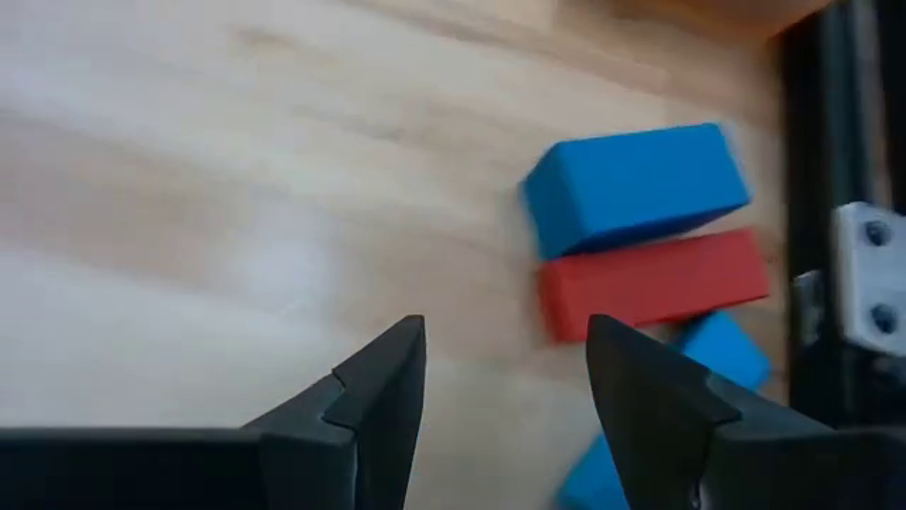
<question>how far to strafe and how far to raise or lower to aim at the blue block at x=620, y=190
Use m.</question>
<answer>0.035 to the right and 0.028 up</answer>
<question>Which way is the red block at x=661, y=282, left or right of the gripper jaws?</question>
<answer>right</answer>
<question>With 0.02 m more along my pointing direction, would I still be short of the blue block at x=620, y=190?</question>
<answer>yes</answer>
<question>Along the viewing direction, how far away is the red block at x=661, y=282 in m? Number only.</question>
<answer>0.141</answer>
